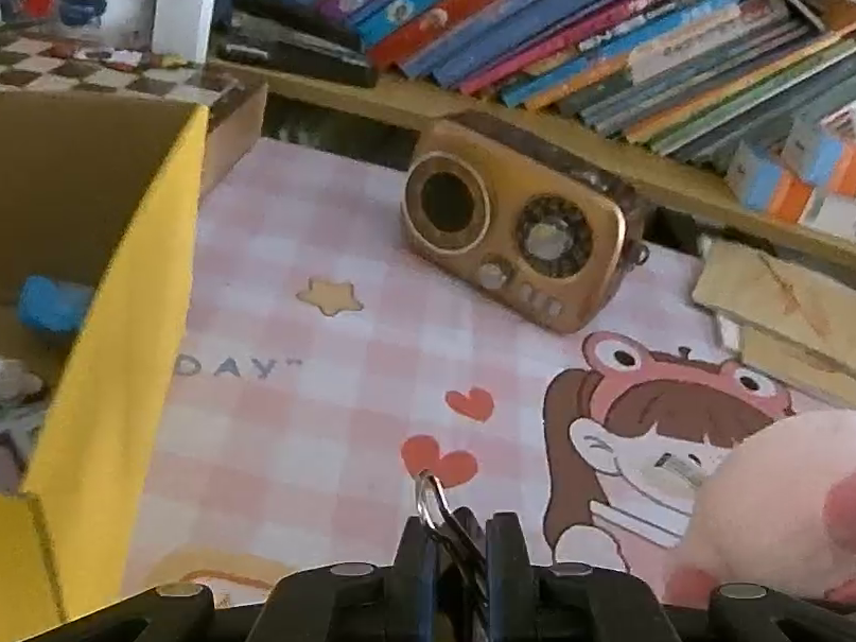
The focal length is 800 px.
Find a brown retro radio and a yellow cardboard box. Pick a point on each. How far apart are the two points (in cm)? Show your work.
Brown retro radio: at (516, 236), depth: about 43.3 cm
Yellow cardboard box: at (86, 438), depth: about 17.9 cm
Gap in the image plane: about 14.5 cm
Depth gap = 43.3 - 17.9 = 25.4 cm
Total distance = sqrt(gap in the image plane^2 + depth gap^2) = sqrt(14.5^2 + 25.4^2) = 29.2 cm
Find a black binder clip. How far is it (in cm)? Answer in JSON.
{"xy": [456, 606], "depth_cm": 11.3}
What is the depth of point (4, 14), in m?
0.591
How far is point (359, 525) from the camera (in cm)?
30.3
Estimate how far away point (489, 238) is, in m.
0.441
